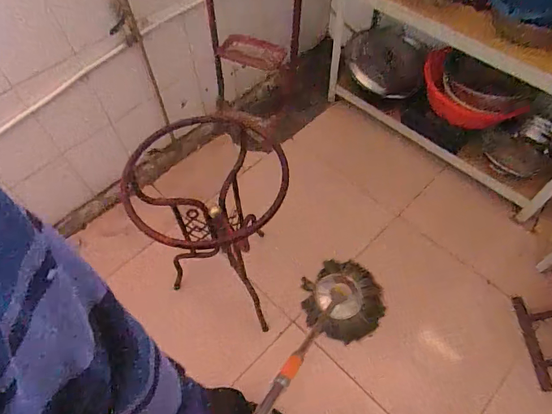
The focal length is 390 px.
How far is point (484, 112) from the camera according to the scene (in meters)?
1.462

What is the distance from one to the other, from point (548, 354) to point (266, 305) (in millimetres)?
920

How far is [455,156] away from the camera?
1.595 metres

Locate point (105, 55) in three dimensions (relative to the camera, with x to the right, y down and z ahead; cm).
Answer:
(-52.5, -46.8, 120.5)

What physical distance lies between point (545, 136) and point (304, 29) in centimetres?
128.8

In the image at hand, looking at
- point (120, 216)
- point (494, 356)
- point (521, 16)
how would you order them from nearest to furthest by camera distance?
point (521, 16) < point (494, 356) < point (120, 216)

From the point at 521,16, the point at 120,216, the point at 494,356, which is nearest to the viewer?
the point at 521,16

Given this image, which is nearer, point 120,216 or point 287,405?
point 287,405

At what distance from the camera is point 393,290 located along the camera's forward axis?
1.578m

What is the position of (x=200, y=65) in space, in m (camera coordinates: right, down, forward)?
(-0.289, -0.541, 1.500)

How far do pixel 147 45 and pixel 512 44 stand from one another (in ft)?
4.041

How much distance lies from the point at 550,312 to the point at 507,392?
29.1 cm

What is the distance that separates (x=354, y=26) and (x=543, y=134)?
0.843 metres

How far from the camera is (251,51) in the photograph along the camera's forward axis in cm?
91.2

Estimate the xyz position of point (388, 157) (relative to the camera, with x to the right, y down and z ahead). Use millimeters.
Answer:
(505, -222, 1752)

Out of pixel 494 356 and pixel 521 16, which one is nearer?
pixel 521 16

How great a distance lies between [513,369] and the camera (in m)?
1.278

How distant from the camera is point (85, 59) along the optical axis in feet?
3.881

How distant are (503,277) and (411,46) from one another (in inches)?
36.76

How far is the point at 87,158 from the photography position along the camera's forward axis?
1.356 meters

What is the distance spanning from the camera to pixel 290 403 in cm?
129.3

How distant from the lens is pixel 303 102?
1.872 meters

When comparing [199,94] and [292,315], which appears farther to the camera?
[199,94]
